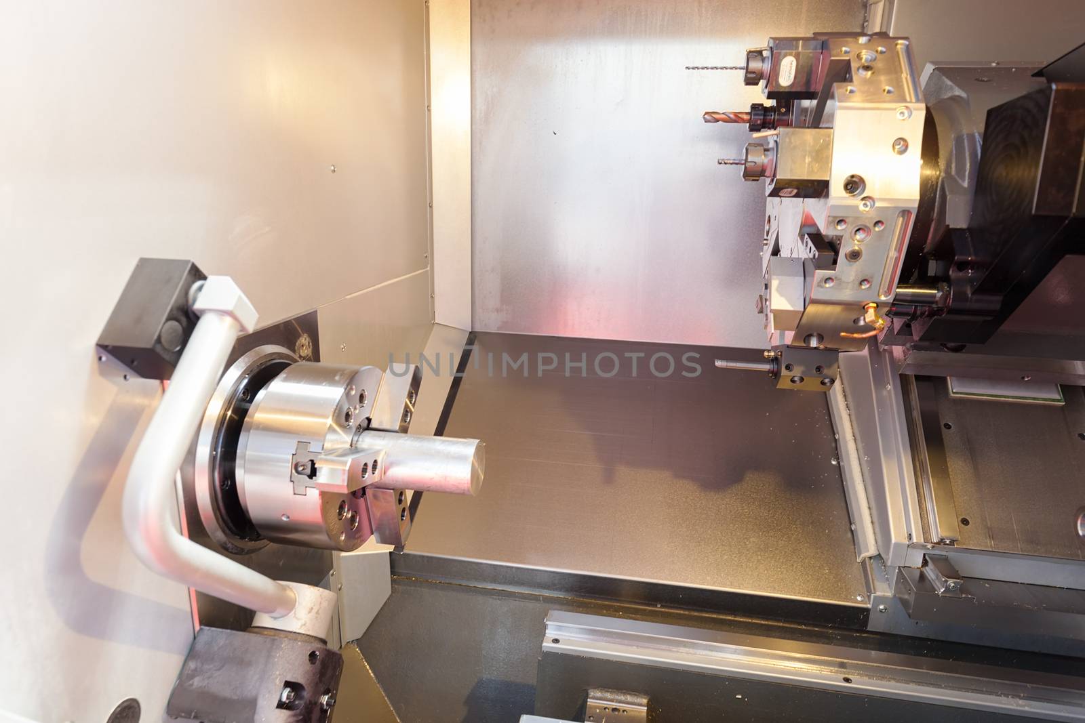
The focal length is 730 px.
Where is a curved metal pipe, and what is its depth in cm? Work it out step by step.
Pixel: (171, 452)
Edge pixels: (191, 585), (211, 276)
Span in pixels = √((211 - 191)² + (585 - 276)²) = 310 px
Physical span ≈ 30.0 cm
Distance from the camera = focal length × physical span / span in pixels = 730 × 30.0 / 310 = 70.6 cm
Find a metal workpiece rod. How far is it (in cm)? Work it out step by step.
Pixel: (428, 462)
Edge pixels: (361, 442), (484, 471)
Span in pixels = √((484 - 361)² + (471 - 442)²) = 126 px
Physical span ≈ 14.6 cm
Distance from the camera = focal length × physical span / span in pixels = 730 × 14.6 / 126 = 84.6 cm
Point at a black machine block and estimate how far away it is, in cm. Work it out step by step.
Pixel: (152, 318)
Edge pixels: (133, 370), (175, 259)
Span in pixels = √((175 - 133)² + (370 - 259)²) = 119 px
Physical span ≈ 12.4 cm
Distance from the camera = focal length × physical span / span in pixels = 730 × 12.4 / 119 = 76.1 cm
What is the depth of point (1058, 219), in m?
0.994
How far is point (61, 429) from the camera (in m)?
0.703
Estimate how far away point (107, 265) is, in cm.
75.4
